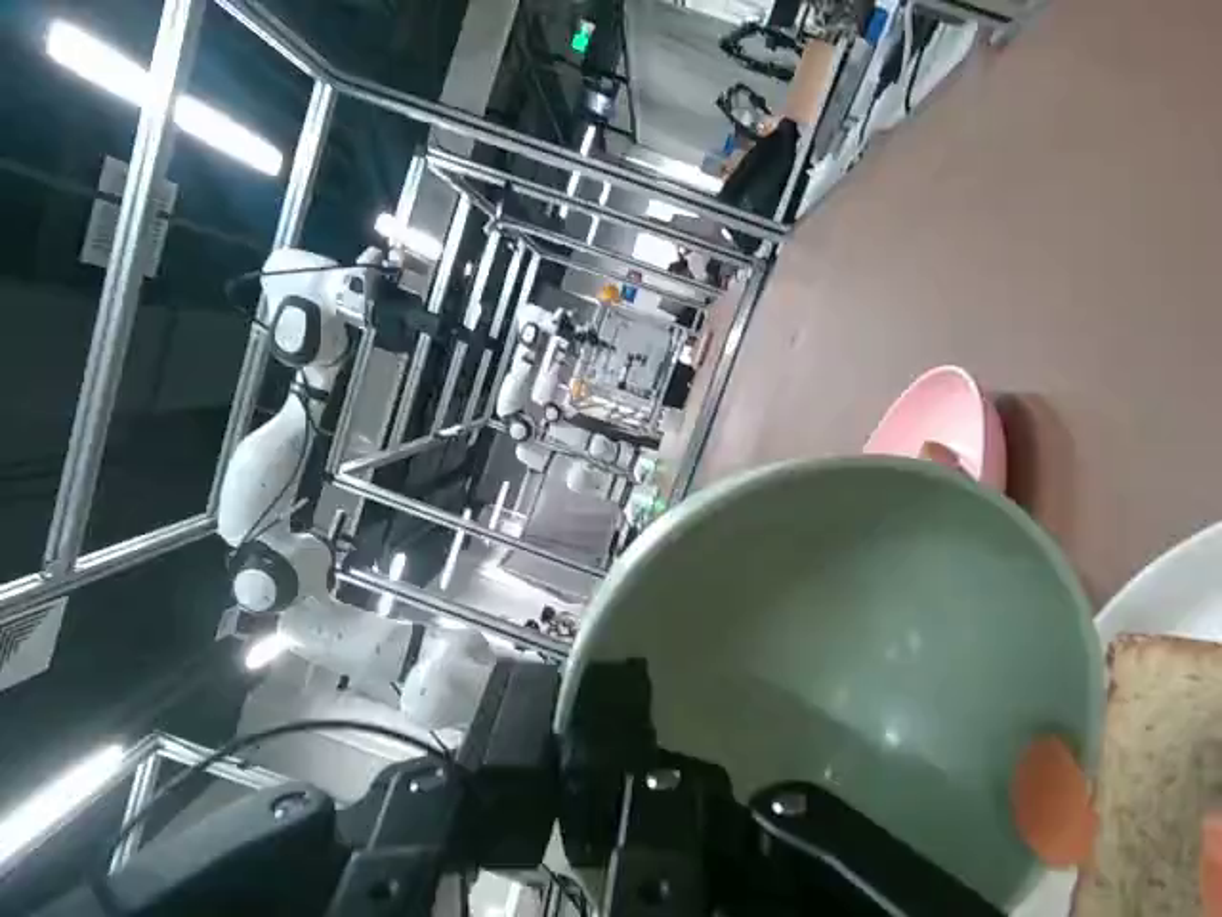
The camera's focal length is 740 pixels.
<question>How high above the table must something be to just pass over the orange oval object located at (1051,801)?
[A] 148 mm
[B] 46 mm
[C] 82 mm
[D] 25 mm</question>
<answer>[C] 82 mm</answer>
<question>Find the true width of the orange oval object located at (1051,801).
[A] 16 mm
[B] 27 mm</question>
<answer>[A] 16 mm</answer>
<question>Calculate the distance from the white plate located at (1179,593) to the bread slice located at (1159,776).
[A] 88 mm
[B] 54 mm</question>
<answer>[B] 54 mm</answer>
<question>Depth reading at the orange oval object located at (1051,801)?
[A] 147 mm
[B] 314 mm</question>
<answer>[A] 147 mm</answer>
